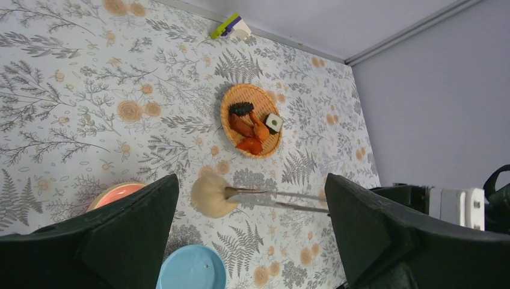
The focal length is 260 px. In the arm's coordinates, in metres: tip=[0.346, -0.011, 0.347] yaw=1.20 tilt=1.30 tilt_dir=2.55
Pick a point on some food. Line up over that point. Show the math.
Food: at (243, 129)
Spot straight below the gripper: (117, 217)
Gap right in the picture: about 0.211 m
Gap up in the picture: about 0.198 m
Picture right, in the arm's axes = (cos(yaw), sin(yaw)) = (cos(1.20), sin(1.20)) = (0.362, 0.932)
Picture up, in the arm's axes = (-sin(yaw), cos(yaw)) = (-0.932, 0.362)
Move = gap right * picture right + gap up * picture up = 0.211 * (0.362, 0.932) + 0.198 * (-0.932, 0.362) = (-0.108, 0.268) m
New position = tip + move = (0.346, -0.011) + (-0.108, 0.268) = (0.238, 0.257) m
Length of the move = sqrt((-0.108)^2 + 0.268^2) = 0.289 m
Lined up before moving (within 0.02 m)? 0.289 >= 0.02, so no
